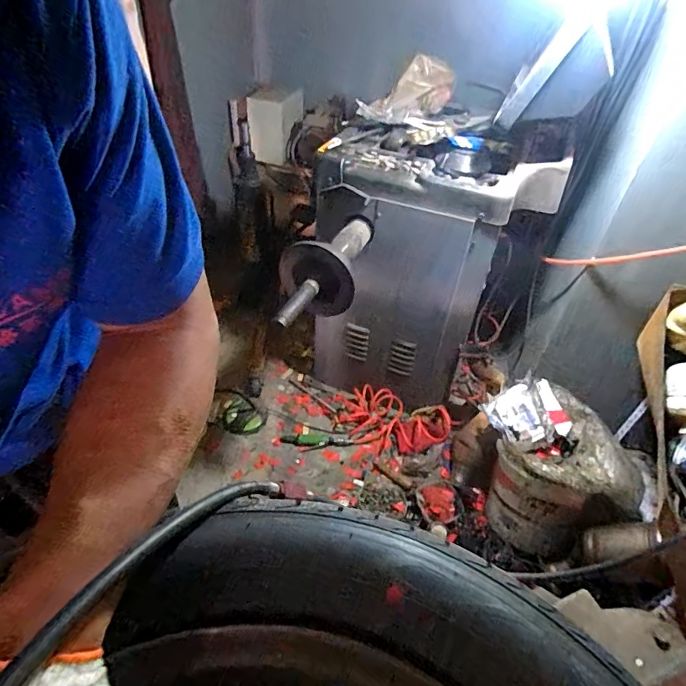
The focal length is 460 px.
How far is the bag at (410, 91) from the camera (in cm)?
126.1
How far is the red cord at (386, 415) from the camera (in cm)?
150.8
